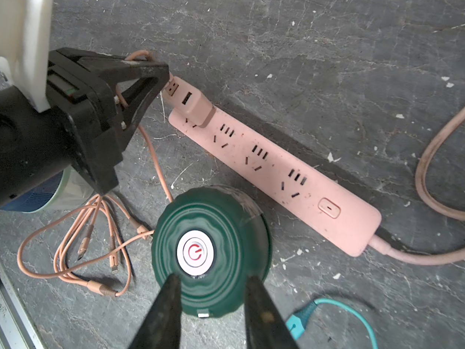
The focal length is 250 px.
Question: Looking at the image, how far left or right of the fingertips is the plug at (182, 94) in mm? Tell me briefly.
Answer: Looks like 34 mm to the left.

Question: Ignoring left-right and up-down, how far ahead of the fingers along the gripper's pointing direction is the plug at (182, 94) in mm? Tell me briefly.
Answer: The plug at (182, 94) is 171 mm ahead.

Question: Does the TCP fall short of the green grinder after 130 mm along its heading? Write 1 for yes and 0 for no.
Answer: 0

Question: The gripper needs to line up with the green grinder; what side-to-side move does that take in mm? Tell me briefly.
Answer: Just about 3 mm to the left.

